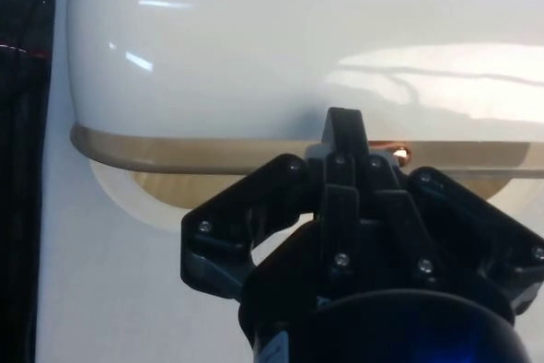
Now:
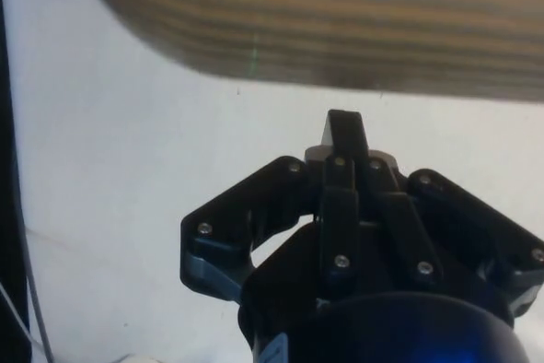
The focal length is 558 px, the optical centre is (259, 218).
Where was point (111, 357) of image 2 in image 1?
out of view
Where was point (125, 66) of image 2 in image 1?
[125, 257]
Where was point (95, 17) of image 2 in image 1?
[105, 224]
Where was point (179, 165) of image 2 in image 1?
[164, 332]
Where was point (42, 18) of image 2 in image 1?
[68, 227]
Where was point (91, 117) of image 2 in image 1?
[97, 297]
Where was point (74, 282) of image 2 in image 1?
out of view
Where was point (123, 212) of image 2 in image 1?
out of view
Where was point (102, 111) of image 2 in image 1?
[106, 292]
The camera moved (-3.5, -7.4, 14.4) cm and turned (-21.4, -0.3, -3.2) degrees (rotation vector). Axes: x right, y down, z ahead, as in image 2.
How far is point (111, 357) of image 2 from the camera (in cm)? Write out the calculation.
In image 1: out of view, so can't triangulate
Depth by eye: about 79.5 cm
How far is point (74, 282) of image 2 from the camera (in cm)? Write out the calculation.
In image 1: out of view, so can't triangulate
Depth by eye: about 66.1 cm
